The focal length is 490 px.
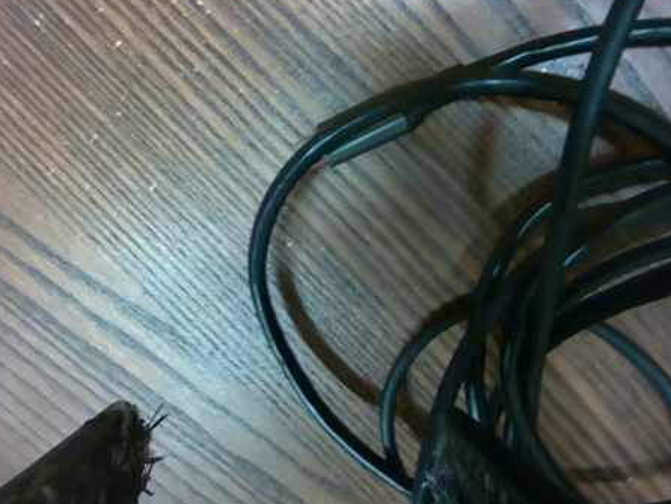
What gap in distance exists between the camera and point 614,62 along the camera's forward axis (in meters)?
0.097

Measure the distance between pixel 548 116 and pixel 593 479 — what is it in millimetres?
100

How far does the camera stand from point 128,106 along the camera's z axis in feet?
0.430

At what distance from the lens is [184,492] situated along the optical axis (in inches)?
6.57

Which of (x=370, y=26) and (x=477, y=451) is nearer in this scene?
(x=477, y=451)

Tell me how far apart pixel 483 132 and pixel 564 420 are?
0.081 metres

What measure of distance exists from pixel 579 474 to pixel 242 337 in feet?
0.337

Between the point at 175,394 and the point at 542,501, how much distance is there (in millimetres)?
122

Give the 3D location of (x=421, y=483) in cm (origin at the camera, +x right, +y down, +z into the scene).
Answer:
(2.3, 6.4, 13.7)

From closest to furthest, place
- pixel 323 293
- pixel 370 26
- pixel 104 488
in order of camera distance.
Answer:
1. pixel 104 488
2. pixel 370 26
3. pixel 323 293

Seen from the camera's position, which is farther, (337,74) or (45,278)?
(45,278)

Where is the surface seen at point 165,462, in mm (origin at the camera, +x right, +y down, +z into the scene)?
(-59, 73, 164)

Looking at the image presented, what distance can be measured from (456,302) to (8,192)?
13.8 cm

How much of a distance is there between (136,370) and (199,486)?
4.7 cm

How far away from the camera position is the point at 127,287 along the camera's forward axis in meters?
0.147

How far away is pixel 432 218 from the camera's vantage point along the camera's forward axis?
0.418ft

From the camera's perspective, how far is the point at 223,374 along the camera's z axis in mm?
151

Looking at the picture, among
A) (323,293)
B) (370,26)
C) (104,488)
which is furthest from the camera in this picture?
(323,293)

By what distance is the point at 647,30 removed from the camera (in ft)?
0.349

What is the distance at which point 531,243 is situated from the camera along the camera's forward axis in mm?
124

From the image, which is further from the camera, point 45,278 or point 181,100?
point 45,278

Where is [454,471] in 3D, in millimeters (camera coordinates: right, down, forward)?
(20, 37, 85)

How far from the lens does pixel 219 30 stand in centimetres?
12.2
